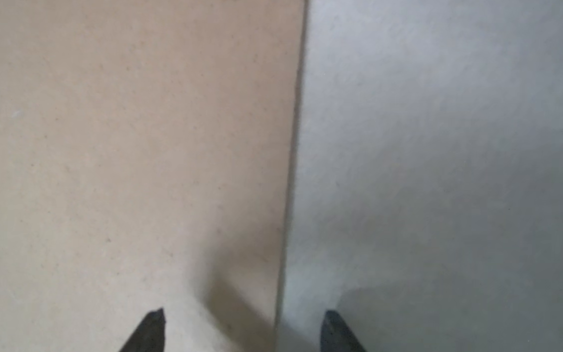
What's the distance from my viewpoint to pixel 373,171? Report lengths in inches. Leave out the unit.
=> 3.9
distance from camera to pixel 59,122? Report lengths in inches. Leave out the unit.
=> 4.9
Can you tell me whether pixel 277,17 or pixel 9,308 is closer to the camera?
=> pixel 277,17
How far into the scene is pixel 302,269, counting from the camera? Report lengths in inches. Leave out the unit.
=> 4.2
Give me the depth of pixel 389,88. Report lengths in inches. Leave out the unit.
=> 3.8
From where this photo was taken, how far away is pixel 497,329? Report lengths in inches. Leave out the unit.
=> 3.7
How far is pixel 59,122 from pixel 373,171? Report lengths in inches. Leave out the unit.
=> 4.7
Can you measure pixel 497,329 to pixel 9,308? Report lengths in inches. Leave out the unit.
=> 7.0
